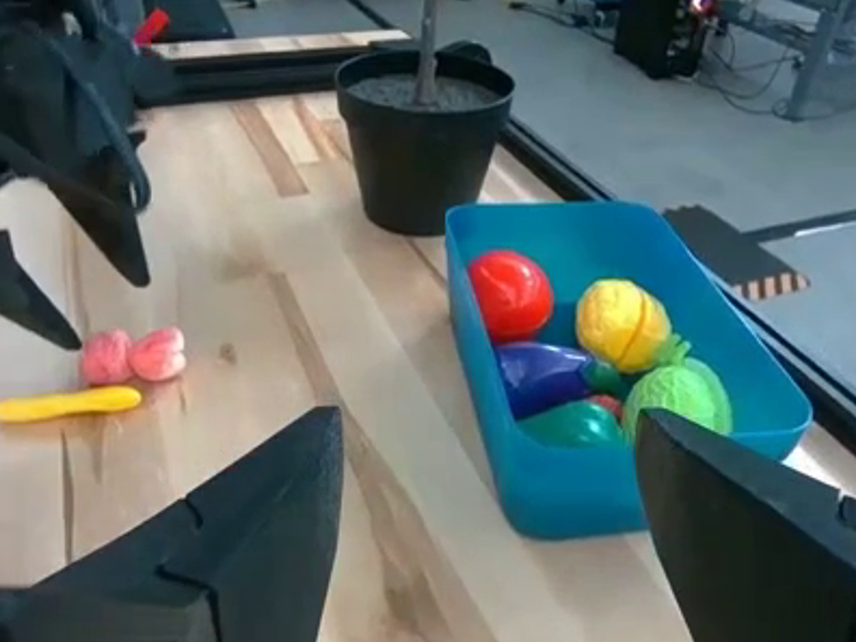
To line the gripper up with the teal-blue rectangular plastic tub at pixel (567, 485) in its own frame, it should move 3.9 cm to the right and 10.3 cm down.
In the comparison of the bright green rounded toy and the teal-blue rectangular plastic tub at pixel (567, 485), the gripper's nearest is the teal-blue rectangular plastic tub.
